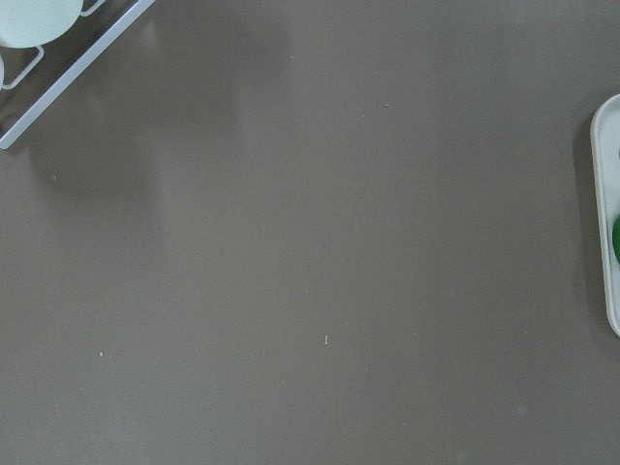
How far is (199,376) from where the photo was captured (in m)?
0.377

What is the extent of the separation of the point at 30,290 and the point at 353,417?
0.290 meters

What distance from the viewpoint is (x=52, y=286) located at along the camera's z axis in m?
0.373

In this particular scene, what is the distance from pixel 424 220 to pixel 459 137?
7.8 cm

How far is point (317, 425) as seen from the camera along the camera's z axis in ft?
1.250

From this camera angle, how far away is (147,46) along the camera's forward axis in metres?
0.379

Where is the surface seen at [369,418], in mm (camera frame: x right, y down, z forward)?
(50, 155, 383)

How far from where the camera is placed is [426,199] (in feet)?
1.268

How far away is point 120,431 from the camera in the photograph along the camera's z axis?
374 mm

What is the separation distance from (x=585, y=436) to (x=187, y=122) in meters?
0.437

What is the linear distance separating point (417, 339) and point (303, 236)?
5.14 inches

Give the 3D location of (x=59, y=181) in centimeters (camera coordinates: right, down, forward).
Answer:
(-20.9, -4.5, 37.5)

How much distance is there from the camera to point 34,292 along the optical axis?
373mm

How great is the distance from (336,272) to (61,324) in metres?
0.233

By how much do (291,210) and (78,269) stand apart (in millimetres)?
183

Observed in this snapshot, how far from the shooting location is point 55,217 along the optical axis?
374mm

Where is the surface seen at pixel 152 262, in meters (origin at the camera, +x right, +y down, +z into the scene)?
(-0.132, 0.022, 0.377)

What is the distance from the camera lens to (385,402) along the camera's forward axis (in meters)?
0.383
